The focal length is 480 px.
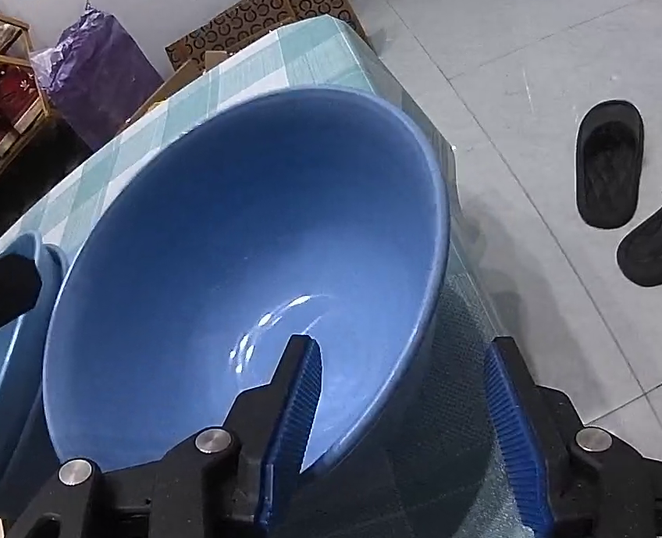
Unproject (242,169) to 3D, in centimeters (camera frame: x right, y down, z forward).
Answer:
(-4.2, -4.5, 21.8)

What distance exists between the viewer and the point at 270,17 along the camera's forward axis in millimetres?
1102

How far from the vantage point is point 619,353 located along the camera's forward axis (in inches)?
21.56

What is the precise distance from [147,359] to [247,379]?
4.7cm

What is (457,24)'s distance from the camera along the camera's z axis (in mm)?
1154

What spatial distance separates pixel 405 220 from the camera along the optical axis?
0.170 m

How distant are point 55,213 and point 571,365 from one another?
695mm

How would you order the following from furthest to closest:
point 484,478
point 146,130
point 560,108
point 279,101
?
point 560,108 → point 146,130 → point 279,101 → point 484,478

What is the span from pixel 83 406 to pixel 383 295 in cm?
13.1

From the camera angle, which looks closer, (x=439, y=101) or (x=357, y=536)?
(x=357, y=536)

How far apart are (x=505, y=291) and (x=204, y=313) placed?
1.842 feet

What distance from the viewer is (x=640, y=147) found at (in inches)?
26.20

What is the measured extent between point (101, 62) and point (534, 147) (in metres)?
0.947

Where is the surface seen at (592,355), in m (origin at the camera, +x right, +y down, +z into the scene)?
(0.344, 0.123, 0.567)

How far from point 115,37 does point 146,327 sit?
105.0 cm

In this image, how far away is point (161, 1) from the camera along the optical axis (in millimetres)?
1073

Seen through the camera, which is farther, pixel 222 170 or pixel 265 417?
pixel 222 170

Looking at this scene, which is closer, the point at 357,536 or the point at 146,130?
the point at 357,536

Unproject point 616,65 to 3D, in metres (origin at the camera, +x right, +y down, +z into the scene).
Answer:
(0.586, -0.423, 0.805)

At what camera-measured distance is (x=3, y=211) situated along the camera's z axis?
127.0cm

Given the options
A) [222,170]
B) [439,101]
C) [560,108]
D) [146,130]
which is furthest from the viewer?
[439,101]

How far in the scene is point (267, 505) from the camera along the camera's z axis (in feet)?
0.237

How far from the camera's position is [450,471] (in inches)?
6.40
